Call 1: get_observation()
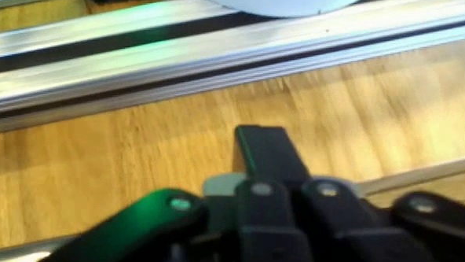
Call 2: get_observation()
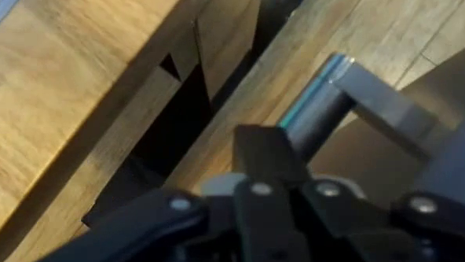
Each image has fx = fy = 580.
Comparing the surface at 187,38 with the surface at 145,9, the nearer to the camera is the surface at 145,9.
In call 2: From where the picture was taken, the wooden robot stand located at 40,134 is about 27.2 cm away.
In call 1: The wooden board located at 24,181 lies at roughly 27.8 cm from the camera.
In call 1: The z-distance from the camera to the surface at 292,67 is 31.5 cm.
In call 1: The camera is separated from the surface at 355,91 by 32.4 cm.
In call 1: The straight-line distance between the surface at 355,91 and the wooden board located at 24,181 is 18.2 cm.
